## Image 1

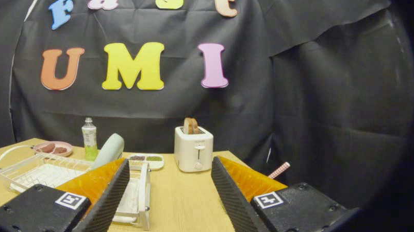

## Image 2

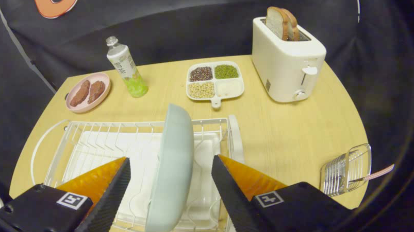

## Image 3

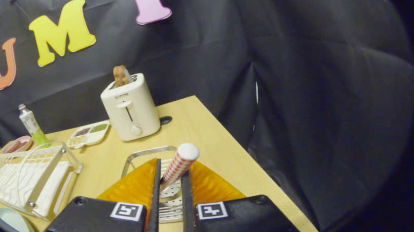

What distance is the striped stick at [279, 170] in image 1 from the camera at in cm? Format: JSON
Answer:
{"value_cm": 27.9}
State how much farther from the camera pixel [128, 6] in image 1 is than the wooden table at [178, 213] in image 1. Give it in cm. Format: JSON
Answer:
{"value_cm": 37.9}
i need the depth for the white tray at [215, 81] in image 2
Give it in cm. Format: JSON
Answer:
{"value_cm": 47.8}
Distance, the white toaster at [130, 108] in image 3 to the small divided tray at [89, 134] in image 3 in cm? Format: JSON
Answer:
{"value_cm": 25.9}
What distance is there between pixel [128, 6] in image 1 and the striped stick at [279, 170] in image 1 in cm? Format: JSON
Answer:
{"value_cm": 113.7}
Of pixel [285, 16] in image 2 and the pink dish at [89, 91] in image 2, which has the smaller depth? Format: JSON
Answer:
{"value": "pixel [285, 16] in image 2"}
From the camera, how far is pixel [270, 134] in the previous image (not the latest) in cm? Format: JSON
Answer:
{"value_cm": 37.3}
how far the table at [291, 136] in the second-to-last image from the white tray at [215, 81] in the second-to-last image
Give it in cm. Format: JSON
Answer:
{"value_cm": 28.0}
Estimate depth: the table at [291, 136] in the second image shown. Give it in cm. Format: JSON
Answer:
{"value_cm": 36.3}
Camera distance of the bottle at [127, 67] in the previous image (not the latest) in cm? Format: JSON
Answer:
{"value_cm": 37.3}
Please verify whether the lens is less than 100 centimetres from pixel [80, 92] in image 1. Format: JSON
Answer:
{"value": true}
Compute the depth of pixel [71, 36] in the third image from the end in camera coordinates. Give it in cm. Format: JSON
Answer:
{"value_cm": 62.0}
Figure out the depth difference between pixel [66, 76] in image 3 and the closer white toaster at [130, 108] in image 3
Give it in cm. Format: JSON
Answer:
{"value_cm": 15.1}
